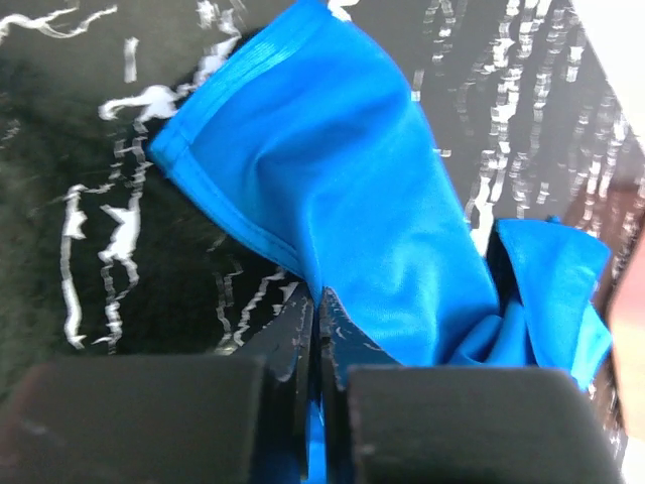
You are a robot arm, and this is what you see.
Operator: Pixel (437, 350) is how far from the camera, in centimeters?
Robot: That's 19.1 cm.
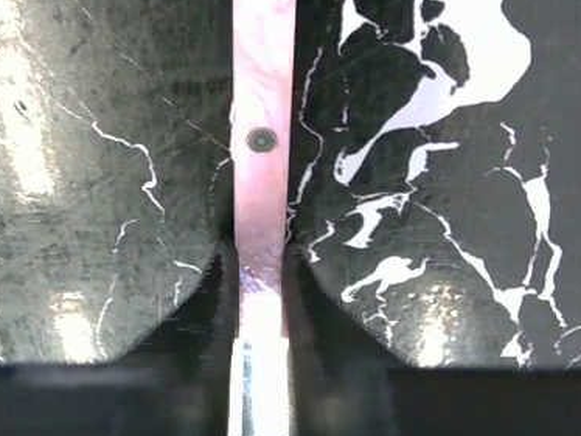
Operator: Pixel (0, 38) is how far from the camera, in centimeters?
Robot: That's 11.6 cm.
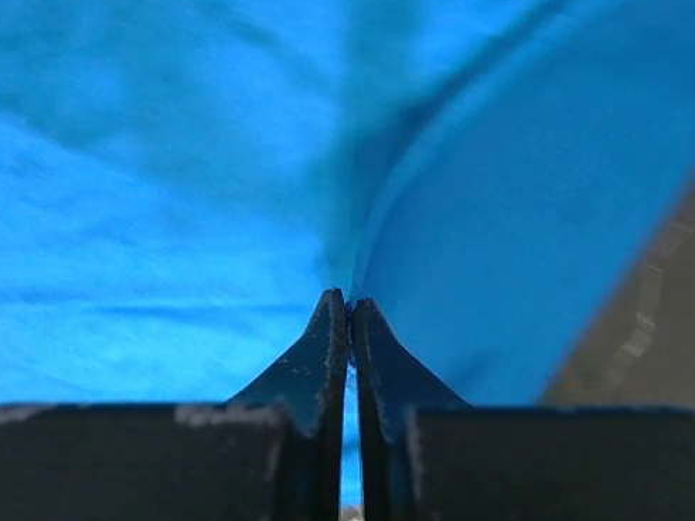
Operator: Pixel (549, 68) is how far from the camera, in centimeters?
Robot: That's 14.6 cm.
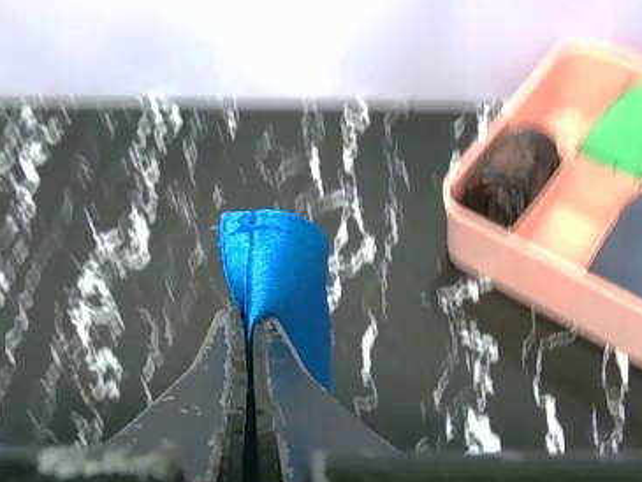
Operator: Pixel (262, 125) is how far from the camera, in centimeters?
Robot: That's 73.5 cm.
